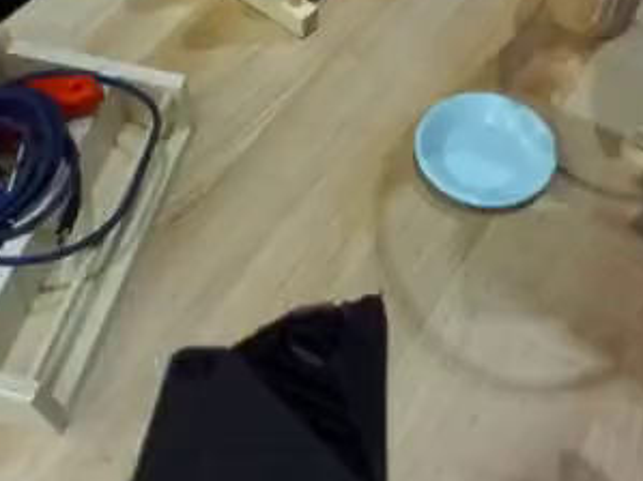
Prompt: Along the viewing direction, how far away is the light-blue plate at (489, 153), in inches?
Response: 17.1 inches.

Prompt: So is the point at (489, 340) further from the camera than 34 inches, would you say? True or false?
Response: False.

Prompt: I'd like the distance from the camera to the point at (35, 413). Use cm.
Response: 33.6 centimeters.

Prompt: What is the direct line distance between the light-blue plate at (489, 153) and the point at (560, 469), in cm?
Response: 17.8 centimeters.

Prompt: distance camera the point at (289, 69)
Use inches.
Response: 18.7 inches.

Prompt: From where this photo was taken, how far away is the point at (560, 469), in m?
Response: 0.345 meters.

